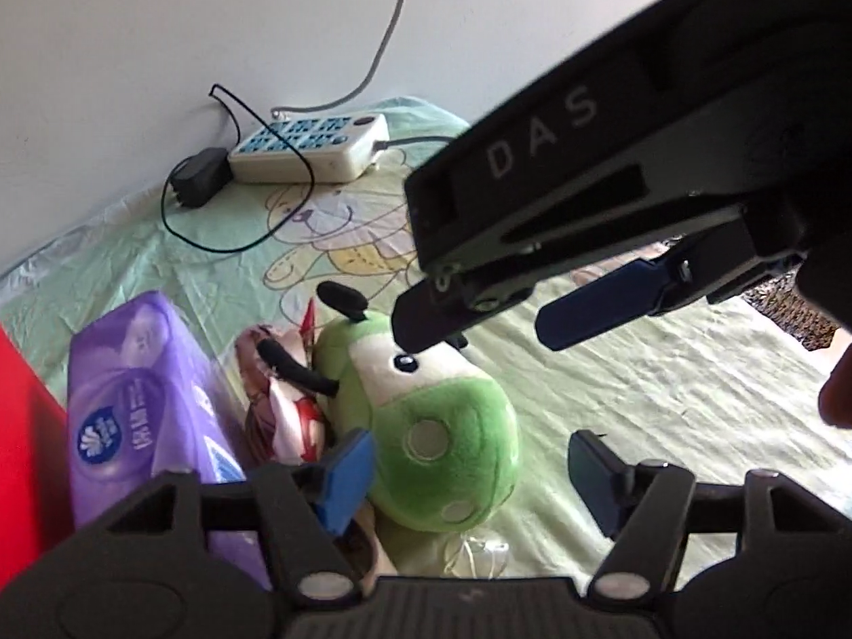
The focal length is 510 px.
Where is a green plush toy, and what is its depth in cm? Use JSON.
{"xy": [440, 420], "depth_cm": 17.2}
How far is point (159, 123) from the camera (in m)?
0.444
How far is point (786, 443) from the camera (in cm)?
22.0
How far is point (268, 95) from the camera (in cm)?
50.5
